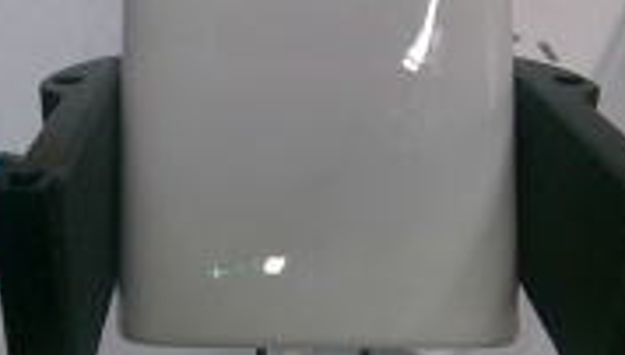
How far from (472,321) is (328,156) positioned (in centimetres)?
2.6

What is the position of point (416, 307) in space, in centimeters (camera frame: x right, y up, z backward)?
(1.2, -1.5, -9.5)

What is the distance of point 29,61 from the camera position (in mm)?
303

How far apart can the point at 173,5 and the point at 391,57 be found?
2.8cm

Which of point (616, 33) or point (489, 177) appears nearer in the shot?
point (489, 177)

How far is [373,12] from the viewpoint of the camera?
9.4 cm

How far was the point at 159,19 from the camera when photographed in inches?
3.64

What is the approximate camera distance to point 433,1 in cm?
9.4

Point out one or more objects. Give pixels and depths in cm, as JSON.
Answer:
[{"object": "white square plug adapter", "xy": [317, 152], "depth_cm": 9.3}]

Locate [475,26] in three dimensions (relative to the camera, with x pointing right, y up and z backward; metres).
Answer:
(0.020, 0.019, -0.095)

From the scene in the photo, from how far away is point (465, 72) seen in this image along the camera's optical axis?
95 millimetres

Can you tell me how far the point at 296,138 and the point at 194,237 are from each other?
17 mm

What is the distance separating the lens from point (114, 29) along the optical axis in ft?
1.001

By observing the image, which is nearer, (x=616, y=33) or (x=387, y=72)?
(x=387, y=72)

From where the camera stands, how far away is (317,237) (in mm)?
94

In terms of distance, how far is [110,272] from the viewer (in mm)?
93

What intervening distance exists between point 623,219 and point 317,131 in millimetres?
35

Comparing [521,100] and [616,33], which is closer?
[521,100]
